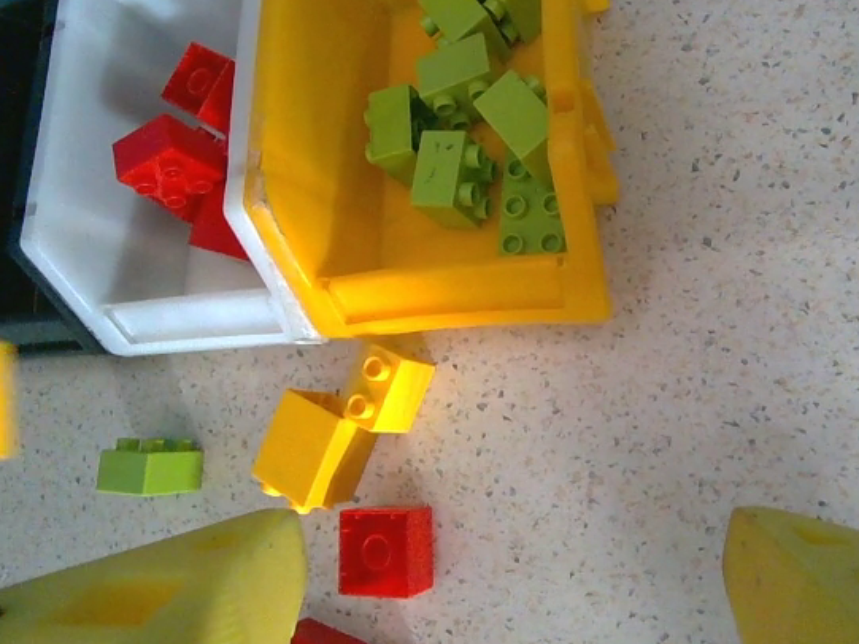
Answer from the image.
Horizontal direction for moving the yellow plastic bin at (x=454, y=291) to the lone light green brick at (x=150, y=467)? (left/right)
1: left 2: right
Answer: 1
Moving the lone red brick at (x=386, y=551) toward the lone light green brick at (x=150, y=467): is that a move to the left or to the right in this view?
1: right 2: left
Answer: 2
Seen from the wrist camera, is moving the lone red brick at (x=386, y=551) toward the white plastic bin at (x=184, y=322) a move to the right or to the left?
1: left 2: right
Answer: 1
Does the lone light green brick at (x=150, y=467) have a width below 0.01 meters?
1: No 2: Yes
Answer: 1
Is the lone red brick at (x=386, y=551) more than 0.016 meters in width?
1: No 2: Yes
Answer: 2
To put the yellow plastic bin at (x=454, y=291) at the lone light green brick at (x=150, y=467), which way in the frame must it move? Select up or down.
1: down 2: up
Answer: 1
